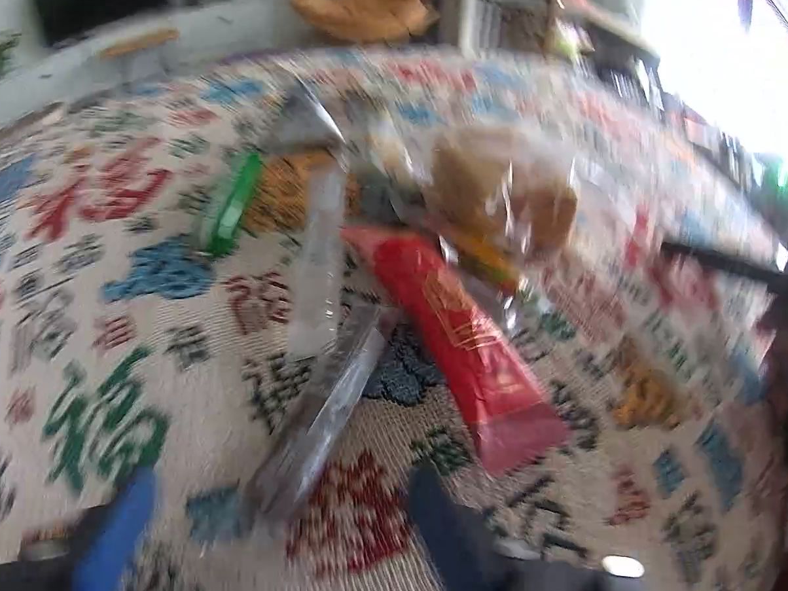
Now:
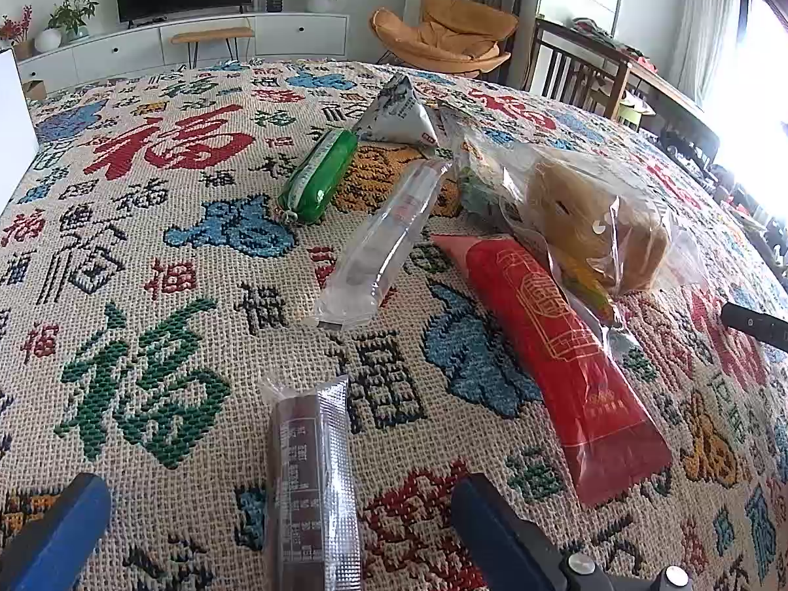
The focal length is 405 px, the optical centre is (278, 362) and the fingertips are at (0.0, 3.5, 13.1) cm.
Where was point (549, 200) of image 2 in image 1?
[450, 181]
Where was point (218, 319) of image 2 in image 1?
[155, 363]
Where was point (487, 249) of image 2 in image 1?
[393, 247]
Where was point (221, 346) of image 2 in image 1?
[160, 386]
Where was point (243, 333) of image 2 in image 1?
[175, 372]
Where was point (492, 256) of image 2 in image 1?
[397, 254]
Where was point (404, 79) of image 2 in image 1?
[299, 86]
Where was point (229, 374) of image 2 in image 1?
[168, 408]
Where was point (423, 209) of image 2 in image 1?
[331, 219]
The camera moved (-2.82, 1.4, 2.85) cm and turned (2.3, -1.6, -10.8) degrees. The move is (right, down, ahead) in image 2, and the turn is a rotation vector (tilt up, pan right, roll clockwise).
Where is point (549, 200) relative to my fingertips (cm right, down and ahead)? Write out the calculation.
In image 1: (450, 181)
Lens distortion: too large to triangulate
Depth ≈ 15.7 cm
Right of the camera ≈ 13.5 cm
Down from the camera ≈ -8.1 cm
Offset = (right, down, depth) - fingertips = (13.5, -8.1, 15.7) - (0.0, 3.5, 13.1) = (13.5, -11.6, 2.6) cm
Between the fingers? no
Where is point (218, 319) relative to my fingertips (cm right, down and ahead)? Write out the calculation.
In image 1: (155, 363)
Lens distortion: too large to triangulate
Depth ≈ 15.0 cm
Right of the camera = (x - centre x) · depth / focal length = (218 - 278) · 15.0 / 405 = -2.2 cm
Down from the camera = (y - centre y) · depth / focal length = (319 - 362) · 15.0 / 405 = -1.6 cm
Offset = (right, down, depth) - fingertips = (-2.2, -1.6, 15.0) - (0.0, 3.5, 13.1) = (-2.2, -5.1, 1.9) cm
Between the fingers? no
